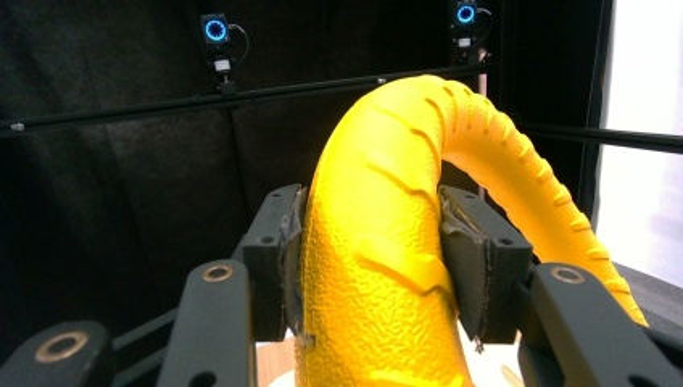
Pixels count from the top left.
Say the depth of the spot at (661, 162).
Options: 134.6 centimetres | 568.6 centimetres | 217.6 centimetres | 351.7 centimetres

134.6 centimetres

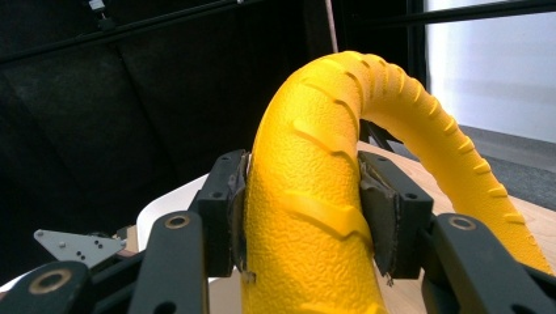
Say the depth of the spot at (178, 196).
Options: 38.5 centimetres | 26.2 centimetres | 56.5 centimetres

38.5 centimetres

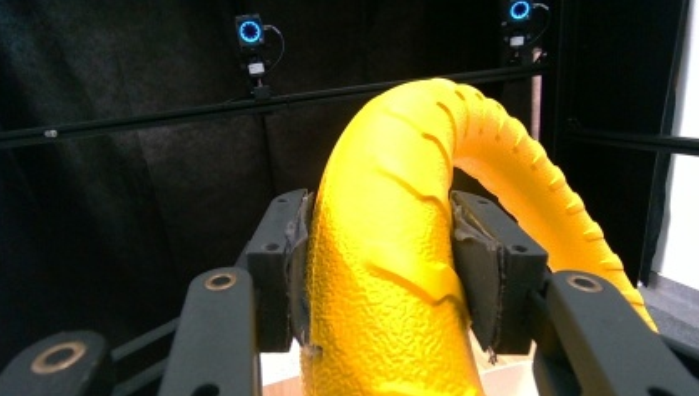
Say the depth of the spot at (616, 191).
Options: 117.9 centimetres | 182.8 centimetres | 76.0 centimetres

117.9 centimetres

